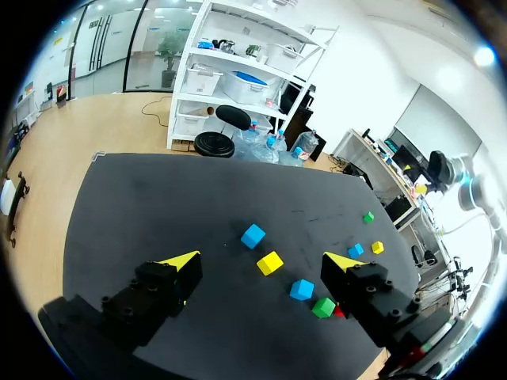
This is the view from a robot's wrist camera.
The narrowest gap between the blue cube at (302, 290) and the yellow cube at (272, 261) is 4.5 centimeters.
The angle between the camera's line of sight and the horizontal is 42 degrees.
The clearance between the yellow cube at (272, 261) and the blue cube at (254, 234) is 2.8 centimeters.
